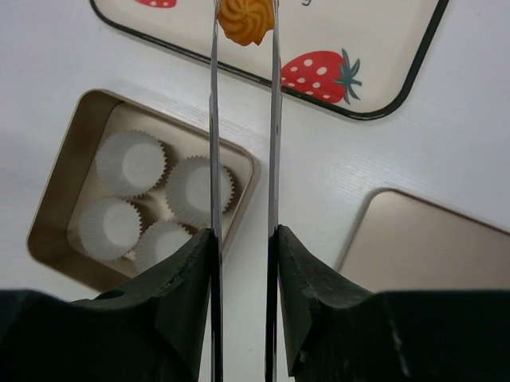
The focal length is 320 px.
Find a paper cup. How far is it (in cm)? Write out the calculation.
Location: (130, 158)
Endpoints: (106, 186), (154, 139)
Span in the image = sqrt((154 - 106)^2 + (186 - 139)^2) = 67 px
Real span: about 7.1 cm
Depth = focal length * real span / span in the image = 320 * 7.1 / 67 = 33.9 cm
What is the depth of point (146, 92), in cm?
34.6
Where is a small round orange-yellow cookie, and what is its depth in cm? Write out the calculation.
Location: (245, 20)
Endpoints: (219, 23), (273, 23)
Span in the image = 273 - 219 = 54 px
Real span: about 3.6 cm
Depth = focal length * real span / span in the image = 320 * 3.6 / 54 = 21.3 cm
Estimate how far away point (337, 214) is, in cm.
32.9
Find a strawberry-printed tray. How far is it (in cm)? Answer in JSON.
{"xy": [353, 53], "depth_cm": 31.8}
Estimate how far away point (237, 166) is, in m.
0.34
